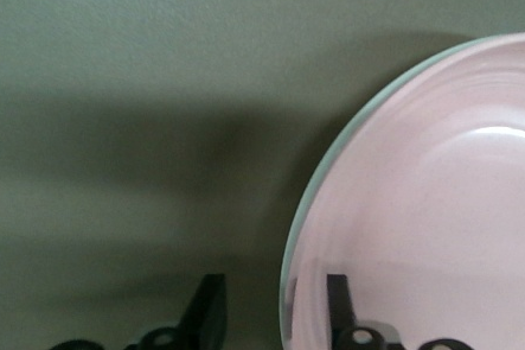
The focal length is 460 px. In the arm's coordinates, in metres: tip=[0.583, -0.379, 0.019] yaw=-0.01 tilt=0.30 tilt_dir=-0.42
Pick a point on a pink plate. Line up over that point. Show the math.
Pink plate: at (493, 205)
Spot straight below the gripper: (273, 298)
Gap right in the picture ≈ 0.097 m
Gap up in the picture ≈ 0.020 m
Picture right, in the arm's axes = (cos(yaw), sin(yaw)) = (cos(-0.01), sin(-0.01)) = (1.000, -0.010)
Picture up, in the arm's axes = (-sin(yaw), cos(yaw)) = (0.010, 1.000)
Move = gap right × picture right + gap up × picture up = 0.097 × (1.000, -0.010) + 0.020 × (0.010, 1.000) = (0.097, 0.019) m
Target = tip + move = (0.583, -0.379) + (0.097, 0.019) = (0.680, -0.360) m
Distance to move = √(0.097² + 0.019²) = 0.099 m
Already lined up (within 0.02 m)? 0.099 ≥ 0.02, so no
